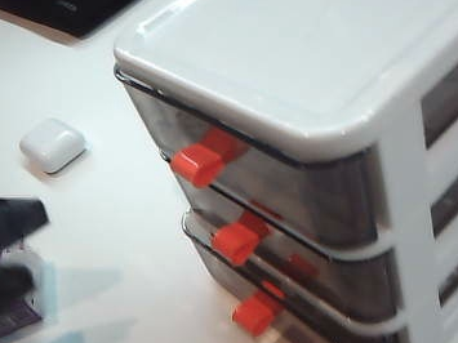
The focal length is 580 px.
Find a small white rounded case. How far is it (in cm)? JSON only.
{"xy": [53, 145], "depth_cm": 47.3}
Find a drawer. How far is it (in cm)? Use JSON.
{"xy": [364, 101], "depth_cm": 17.8}
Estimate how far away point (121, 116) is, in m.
0.509
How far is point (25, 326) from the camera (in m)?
0.373
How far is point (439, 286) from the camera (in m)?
0.249
